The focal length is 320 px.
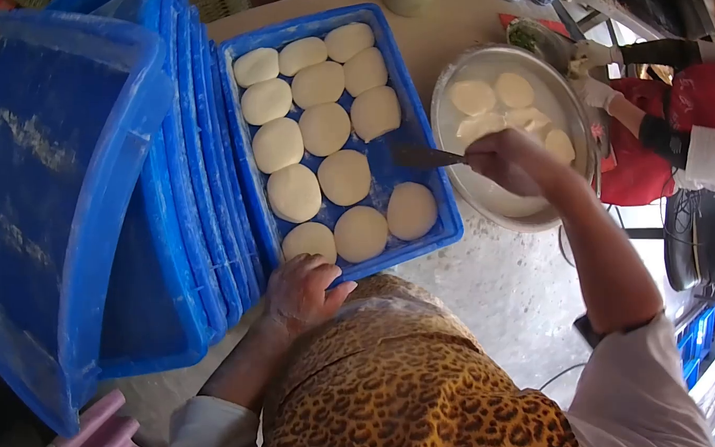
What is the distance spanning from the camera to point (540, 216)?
0.523 meters

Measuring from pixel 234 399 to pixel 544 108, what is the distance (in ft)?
2.640

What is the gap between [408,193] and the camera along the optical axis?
1.796 ft

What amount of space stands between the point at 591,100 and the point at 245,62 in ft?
2.608

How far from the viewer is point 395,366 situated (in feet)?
0.973

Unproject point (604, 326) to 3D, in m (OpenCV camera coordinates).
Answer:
(0.287, 0.123, 0.283)

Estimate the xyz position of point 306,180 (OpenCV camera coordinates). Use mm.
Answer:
(-86, -72, 536)

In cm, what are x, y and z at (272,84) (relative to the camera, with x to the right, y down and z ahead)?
(-15.8, -24.9, 53.3)

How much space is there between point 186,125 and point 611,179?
1018mm

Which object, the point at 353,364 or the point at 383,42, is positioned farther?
the point at 383,42

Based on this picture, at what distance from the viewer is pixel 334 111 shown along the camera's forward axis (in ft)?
1.823

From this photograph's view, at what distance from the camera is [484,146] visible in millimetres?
381

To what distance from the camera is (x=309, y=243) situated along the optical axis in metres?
0.531

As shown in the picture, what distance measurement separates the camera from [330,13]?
1.632 ft

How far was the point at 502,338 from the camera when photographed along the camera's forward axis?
141.3 centimetres

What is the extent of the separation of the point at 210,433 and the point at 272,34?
61.1cm

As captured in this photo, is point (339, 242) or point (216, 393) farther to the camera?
point (339, 242)

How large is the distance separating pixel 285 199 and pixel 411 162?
0.214 metres

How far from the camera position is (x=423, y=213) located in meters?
0.552

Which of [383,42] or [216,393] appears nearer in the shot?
[216,393]

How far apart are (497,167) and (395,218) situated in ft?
0.713
